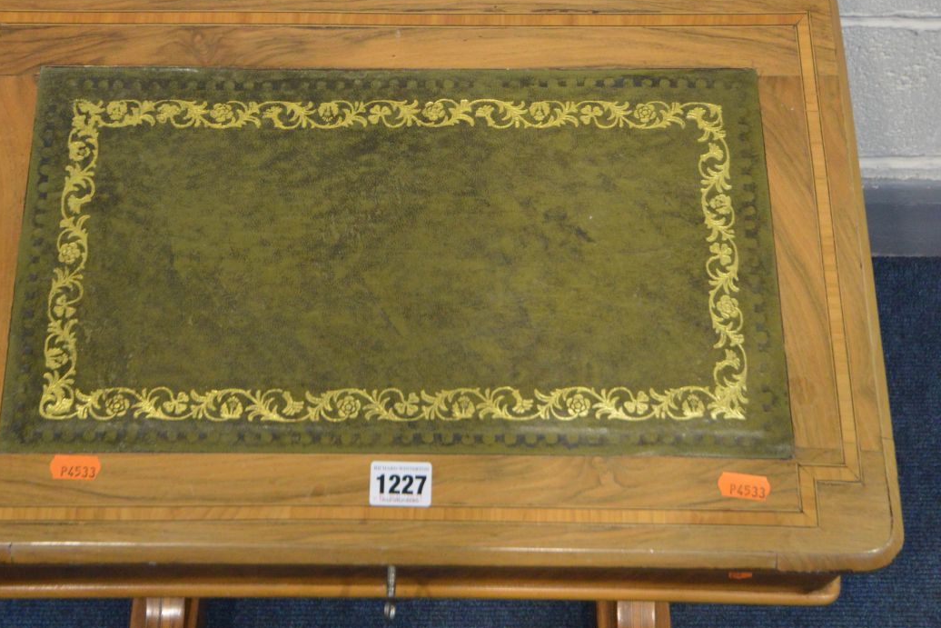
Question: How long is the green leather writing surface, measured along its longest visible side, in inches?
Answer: About 17.6 inches

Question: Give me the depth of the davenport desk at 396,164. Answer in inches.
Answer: About 33.5 inches

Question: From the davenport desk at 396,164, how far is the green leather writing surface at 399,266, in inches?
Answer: About 2.6 inches

